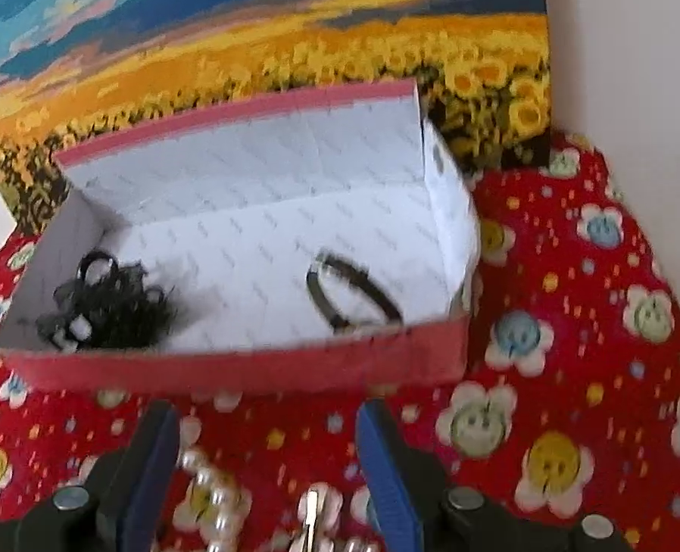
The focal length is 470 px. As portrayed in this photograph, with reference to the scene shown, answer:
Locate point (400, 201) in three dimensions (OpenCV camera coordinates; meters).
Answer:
(0.043, -0.051, 0.320)

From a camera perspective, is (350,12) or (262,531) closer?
(262,531)

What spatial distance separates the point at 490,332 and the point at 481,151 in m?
0.150

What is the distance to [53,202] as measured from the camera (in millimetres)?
369

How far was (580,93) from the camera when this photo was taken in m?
0.331

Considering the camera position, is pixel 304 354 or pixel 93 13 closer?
pixel 304 354

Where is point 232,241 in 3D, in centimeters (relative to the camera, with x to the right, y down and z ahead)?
(-7.5, -2.4, 31.8)

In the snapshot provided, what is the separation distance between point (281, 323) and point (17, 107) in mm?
293

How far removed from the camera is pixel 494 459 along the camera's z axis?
0.191 meters

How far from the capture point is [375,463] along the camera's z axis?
0.099m

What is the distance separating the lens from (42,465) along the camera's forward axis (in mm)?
217

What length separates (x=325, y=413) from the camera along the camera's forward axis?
0.222 m

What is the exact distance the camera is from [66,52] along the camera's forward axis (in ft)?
0.909

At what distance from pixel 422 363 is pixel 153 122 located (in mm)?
232

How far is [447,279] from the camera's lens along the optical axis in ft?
0.868

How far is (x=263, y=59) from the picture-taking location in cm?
28.8

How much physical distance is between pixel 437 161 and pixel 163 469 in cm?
24.9

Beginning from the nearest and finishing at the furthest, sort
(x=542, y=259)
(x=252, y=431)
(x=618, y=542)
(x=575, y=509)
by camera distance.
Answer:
1. (x=618, y=542)
2. (x=575, y=509)
3. (x=252, y=431)
4. (x=542, y=259)

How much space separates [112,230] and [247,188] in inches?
5.02

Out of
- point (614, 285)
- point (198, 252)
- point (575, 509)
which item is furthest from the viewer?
point (198, 252)

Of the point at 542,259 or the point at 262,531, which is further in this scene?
the point at 542,259

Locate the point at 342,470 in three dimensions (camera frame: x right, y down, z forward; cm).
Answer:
(0.3, 8.9, 20.0)
